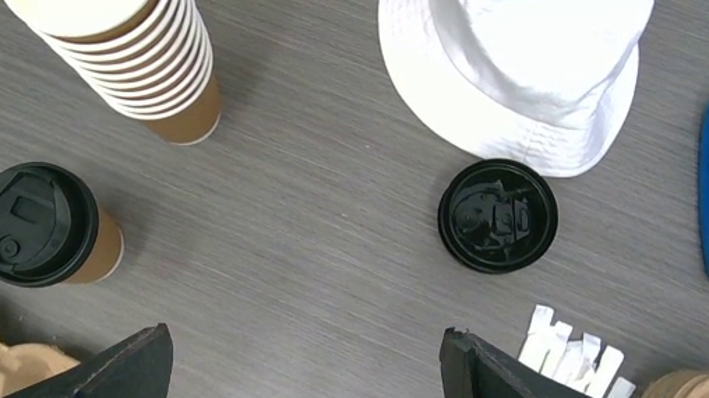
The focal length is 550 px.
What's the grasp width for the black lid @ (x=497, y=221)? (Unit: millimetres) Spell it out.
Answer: Ninety-one millimetres.
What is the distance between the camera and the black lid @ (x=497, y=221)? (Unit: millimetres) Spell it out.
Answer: Four hundred thirty-nine millimetres.
